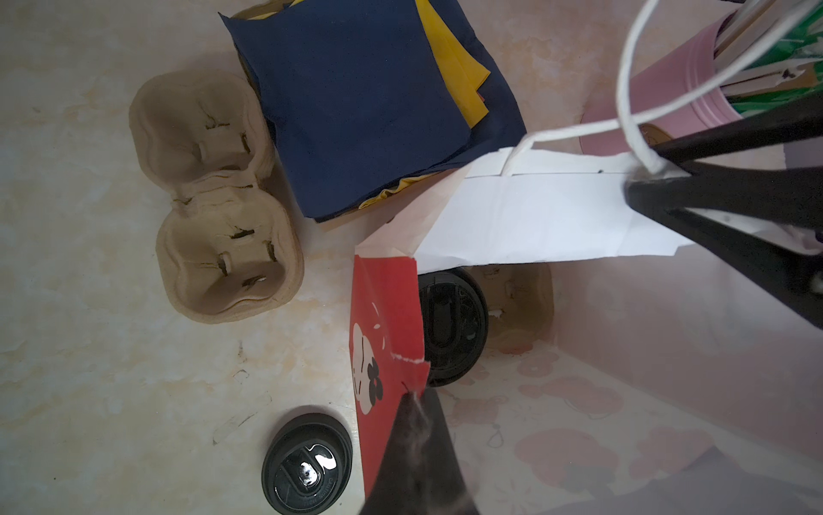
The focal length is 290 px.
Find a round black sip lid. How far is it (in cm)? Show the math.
Pixel: (307, 464)
Edge pixels: (263, 464), (351, 464)
Size in pixels = 351 - 263 = 88 px
Physical size ≈ 8.7 cm
Depth = focal length · physical size / size in pixels = 290 · 8.7 / 88 = 28.7 cm
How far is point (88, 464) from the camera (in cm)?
28.2
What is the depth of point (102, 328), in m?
0.290
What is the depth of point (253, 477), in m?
0.306
